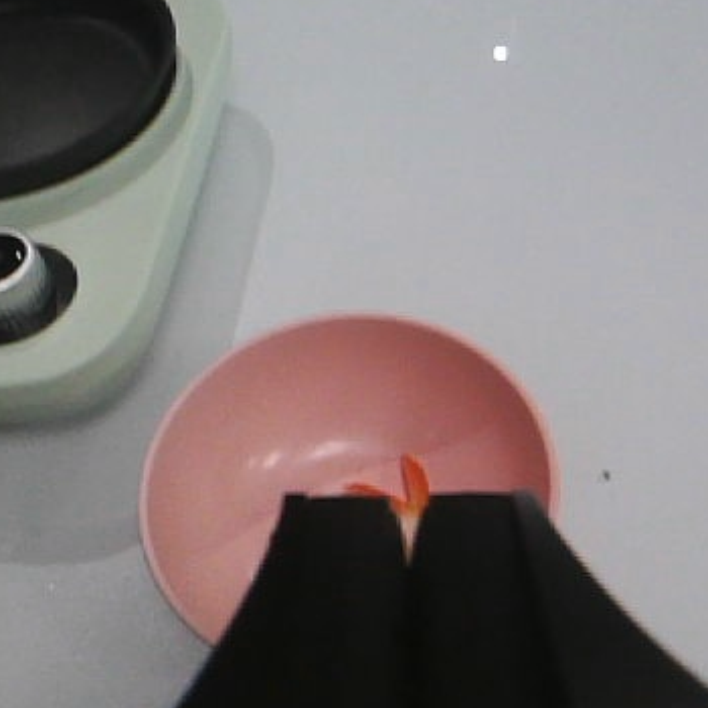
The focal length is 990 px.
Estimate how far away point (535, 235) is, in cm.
47.1
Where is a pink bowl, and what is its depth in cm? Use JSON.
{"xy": [312, 409], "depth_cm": 38.0}
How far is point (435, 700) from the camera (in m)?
0.082
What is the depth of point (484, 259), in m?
0.462
